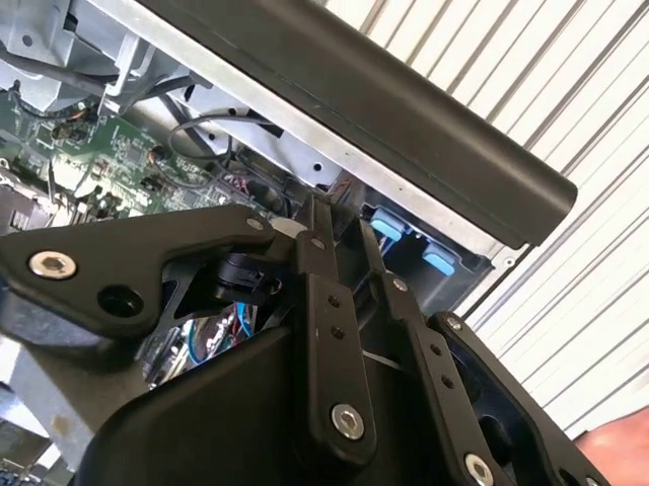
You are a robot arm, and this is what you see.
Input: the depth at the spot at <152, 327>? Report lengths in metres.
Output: 0.070 metres from the camera.
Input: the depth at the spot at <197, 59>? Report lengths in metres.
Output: 0.167 metres from the camera.
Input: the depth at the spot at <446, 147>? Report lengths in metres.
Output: 0.168 metres from the camera.
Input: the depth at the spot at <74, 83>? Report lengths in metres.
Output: 0.211 metres from the camera.
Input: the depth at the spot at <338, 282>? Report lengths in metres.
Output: 0.104 metres from the camera.
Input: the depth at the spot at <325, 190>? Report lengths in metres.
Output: 0.259 metres from the camera.
